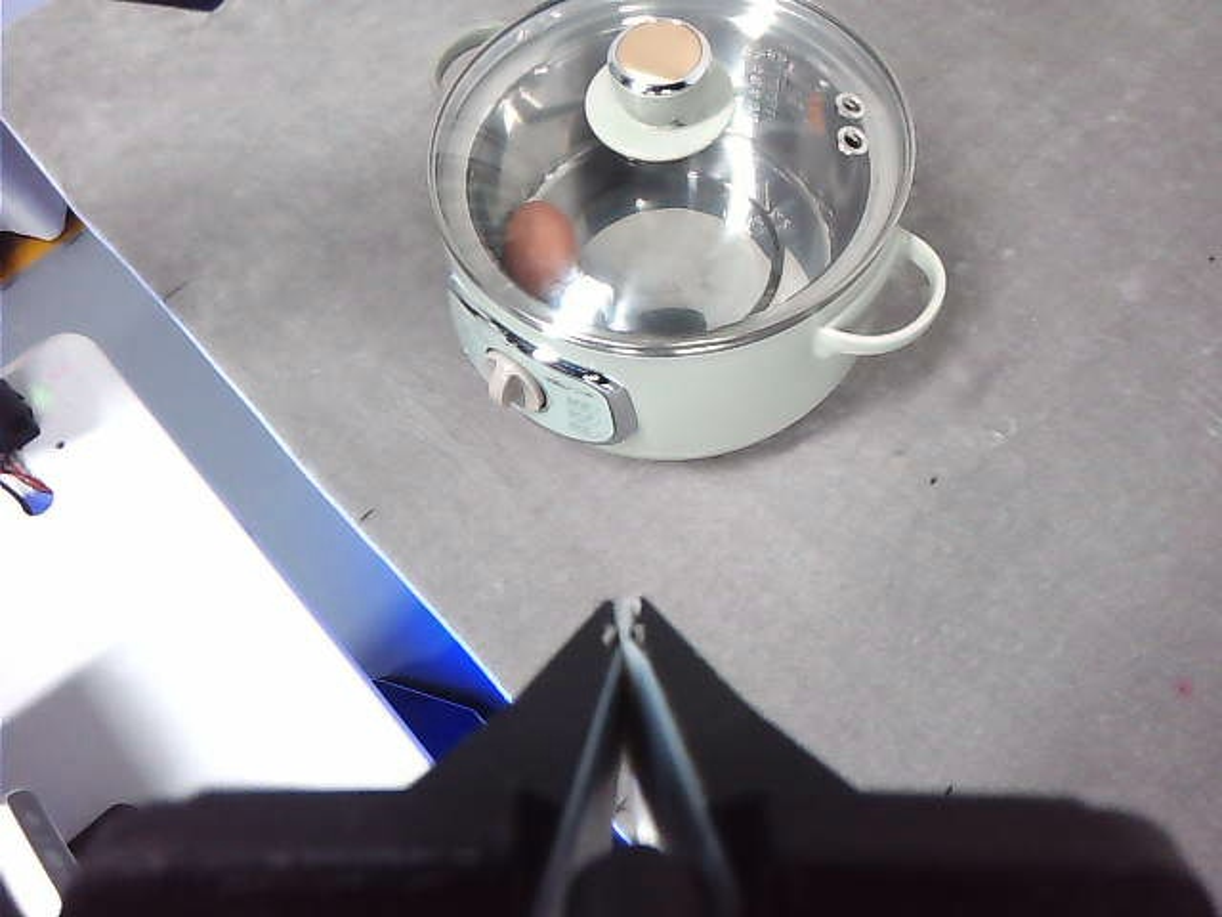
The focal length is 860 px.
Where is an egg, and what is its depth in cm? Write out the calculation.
Pixel: (541, 239)
Edges: (510, 218), (566, 274)
Size in the image = sqrt((566 - 510)^2 + (274 - 218)^2) = 79 px
True size ≈ 4.4 cm
Depth = focal length * true size / size in the image = 860 * 4.4 / 79 = 47.9 cm
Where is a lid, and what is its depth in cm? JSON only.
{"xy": [739, 161], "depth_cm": 49.4}
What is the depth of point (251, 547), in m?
0.500
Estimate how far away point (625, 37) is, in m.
0.377
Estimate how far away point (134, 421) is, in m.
0.541
